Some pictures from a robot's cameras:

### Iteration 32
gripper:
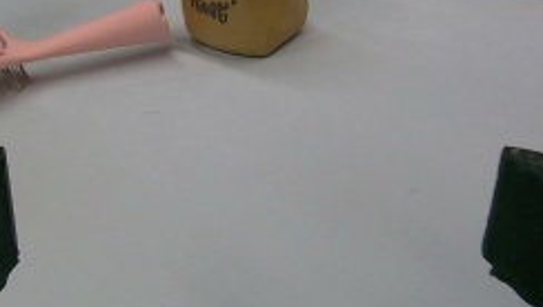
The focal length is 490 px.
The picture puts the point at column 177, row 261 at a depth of 18.8 cm.
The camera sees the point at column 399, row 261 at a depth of 18.5 cm.
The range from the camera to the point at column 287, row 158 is 23.2 cm.
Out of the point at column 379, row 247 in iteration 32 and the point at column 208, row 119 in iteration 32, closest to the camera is the point at column 379, row 247 in iteration 32.
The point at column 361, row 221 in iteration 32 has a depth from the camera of 20.1 cm.

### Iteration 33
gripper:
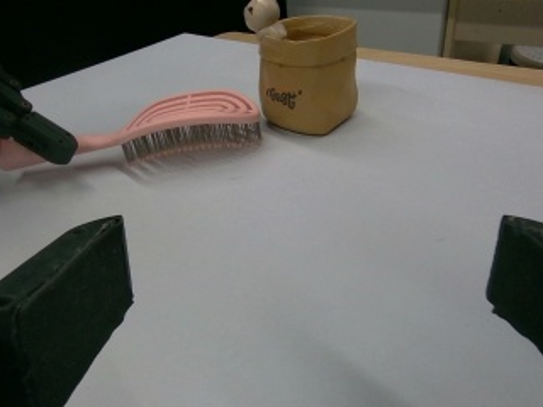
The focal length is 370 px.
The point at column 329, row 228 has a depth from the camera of 21.6 cm.
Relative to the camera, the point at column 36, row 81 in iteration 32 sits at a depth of 30.8 cm.
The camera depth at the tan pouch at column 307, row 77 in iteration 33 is 27.4 cm.
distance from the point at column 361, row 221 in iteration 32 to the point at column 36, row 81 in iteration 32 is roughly 23.4 cm
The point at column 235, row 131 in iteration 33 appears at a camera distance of 31.2 cm.
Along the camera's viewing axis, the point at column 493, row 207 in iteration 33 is 20.9 cm out.
